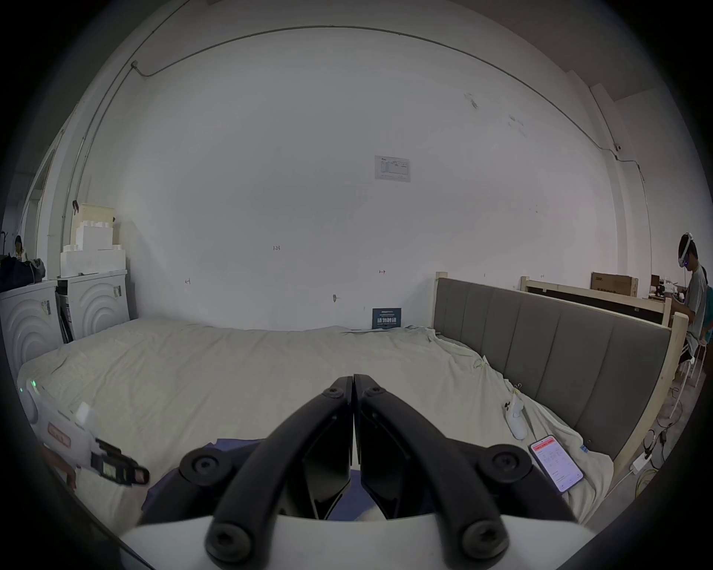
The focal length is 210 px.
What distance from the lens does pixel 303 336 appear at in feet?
3.42

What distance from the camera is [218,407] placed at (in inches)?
16.57

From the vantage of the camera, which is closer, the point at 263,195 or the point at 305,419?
the point at 305,419

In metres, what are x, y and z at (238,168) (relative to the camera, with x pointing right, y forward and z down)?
(-0.728, 1.041, -0.720)

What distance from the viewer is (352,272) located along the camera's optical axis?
119.8cm

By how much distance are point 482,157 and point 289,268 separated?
1564 mm

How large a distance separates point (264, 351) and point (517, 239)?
1.81 meters

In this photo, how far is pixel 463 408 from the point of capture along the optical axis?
45.5cm

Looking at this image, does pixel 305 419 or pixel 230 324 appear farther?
pixel 230 324

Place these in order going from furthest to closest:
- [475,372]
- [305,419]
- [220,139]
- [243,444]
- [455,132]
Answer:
[455,132] → [220,139] → [475,372] → [243,444] → [305,419]

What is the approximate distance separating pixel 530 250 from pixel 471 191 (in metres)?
0.74

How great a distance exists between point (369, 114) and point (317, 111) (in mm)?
339

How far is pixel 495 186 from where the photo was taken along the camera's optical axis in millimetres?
1235

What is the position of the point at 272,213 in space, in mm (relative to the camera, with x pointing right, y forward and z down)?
(-486, 1106, -411)

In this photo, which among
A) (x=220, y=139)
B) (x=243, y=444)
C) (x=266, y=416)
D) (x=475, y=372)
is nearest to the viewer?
(x=243, y=444)

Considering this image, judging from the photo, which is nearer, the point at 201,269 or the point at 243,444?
the point at 243,444

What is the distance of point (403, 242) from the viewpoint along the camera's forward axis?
1210 millimetres

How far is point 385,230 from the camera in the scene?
119.2 centimetres

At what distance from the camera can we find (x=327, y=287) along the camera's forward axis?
1191 millimetres

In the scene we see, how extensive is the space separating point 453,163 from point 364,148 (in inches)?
24.05

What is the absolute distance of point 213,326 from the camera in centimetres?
112.9

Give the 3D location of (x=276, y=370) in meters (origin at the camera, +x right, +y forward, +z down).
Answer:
(-0.281, 0.665, 0.295)

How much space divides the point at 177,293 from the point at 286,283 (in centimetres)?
80.5
